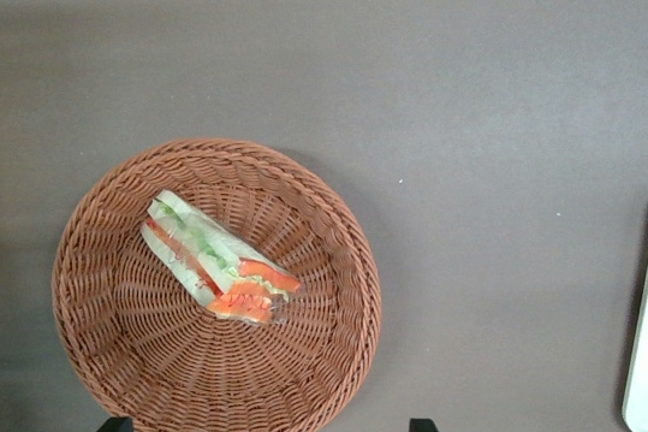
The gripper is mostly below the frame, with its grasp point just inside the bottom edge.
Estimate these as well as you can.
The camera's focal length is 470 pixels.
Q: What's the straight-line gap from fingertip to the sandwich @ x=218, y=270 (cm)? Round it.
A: 19 centimetres away.
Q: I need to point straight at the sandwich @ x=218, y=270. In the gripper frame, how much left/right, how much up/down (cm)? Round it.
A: It's 5 centimetres to the left and 3 centimetres up in the gripper's frame.
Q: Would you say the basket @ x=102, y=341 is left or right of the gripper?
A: Easy: left.
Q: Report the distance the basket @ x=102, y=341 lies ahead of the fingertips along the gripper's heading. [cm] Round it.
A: 28 centimetres more.
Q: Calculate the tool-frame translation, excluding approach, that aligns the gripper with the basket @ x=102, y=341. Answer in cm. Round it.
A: The in-plane displacement from the gripper axis to the basket @ x=102, y=341 amounts to 19 centimetres to the left and 6 centimetres down.
